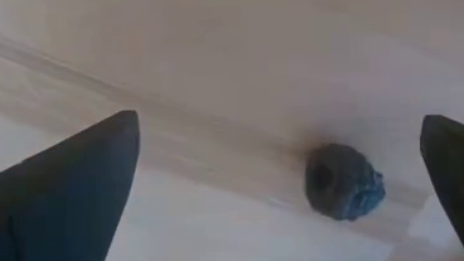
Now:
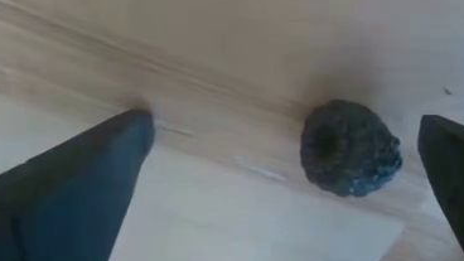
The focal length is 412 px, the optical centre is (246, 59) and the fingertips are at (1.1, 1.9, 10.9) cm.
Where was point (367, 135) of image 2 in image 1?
[355, 171]
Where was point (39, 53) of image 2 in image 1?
[104, 109]
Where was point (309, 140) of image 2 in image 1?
[311, 175]
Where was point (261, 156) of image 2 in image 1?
[271, 188]
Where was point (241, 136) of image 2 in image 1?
[257, 172]
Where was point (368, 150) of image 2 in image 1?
[356, 183]
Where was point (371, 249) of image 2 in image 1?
out of view
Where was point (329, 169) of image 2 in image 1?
[326, 198]
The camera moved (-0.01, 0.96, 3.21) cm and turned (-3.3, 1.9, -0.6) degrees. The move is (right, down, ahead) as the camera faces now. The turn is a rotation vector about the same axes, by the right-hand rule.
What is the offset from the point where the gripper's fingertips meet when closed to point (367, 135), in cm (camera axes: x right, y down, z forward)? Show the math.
Same point in image 1: (355, 171)
Lens distortion: small
With the camera's turn undone = (355, 171) rotated by (3.3, -1.9, 0.6) degrees = (338, 146)
Shift in x = 338 − 367 = -29 px
Pixels from centre = 338 − 246 = 92 px
Depth = (focal length × move right − pixels from centre × move ahead) ÷ shift = (412 × (-0.01) − 92 × 3.21) ÷ (-29) = (-4.12 − 295.32) ÷ (-29) = -299.44 ÷ (-29) = 10.3 cm
Right of the camera = (x − centre x) × depth ÷ focal length = (367 − 246) × 10.3 ÷ 412 = 3.0 cm
Down from the camera = (y − centre y) × depth ÷ focal length = (135 − 59) × 10.3 ÷ 412 = 1.9 cm
From the fingertips = (right, down, depth) − fingertips = (3.0, 1.9, 10.3) − (1.1, 1.9, 10.9) = (1.9, 0.0, -0.6) cm
Between the fingers? yes
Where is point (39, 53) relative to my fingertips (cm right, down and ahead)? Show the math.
Same point in image 1: (104, 109)
Lens distortion: small
With the camera's turn undone = (104, 109) rotated by (3.3, -1.9, 0.6) degrees = (89, 84)
Shift in x = 89 − 39 = 50 px
Pixels from centre = 89 − 246 = -157 px
Depth = (focal length × move right − pixels from centre × move ahead) ÷ shift = (412 × (-0.01) − (-157) × 3.21) ÷ 50 = (-4.12 − (-503.97)) ÷ 50 = 499.85 ÷ 50 = 10.0 cm
Right of the camera = (x − centre x) × depth ÷ focal length = (39 − 246) × 10.0 ÷ 412 = -5.0 cm
Down from the camera = (y − centre y) × depth ÷ focal length = (53 − 59) × 10.0 ÷ 412 = -0.1 cm
From the fingertips = (right, down, depth) − fingertips = (-5.0, -0.1, 10.0) − (1.1, 1.9, 10.9) = (-6.1, -2.0, -0.9) cm
Between the fingers? no
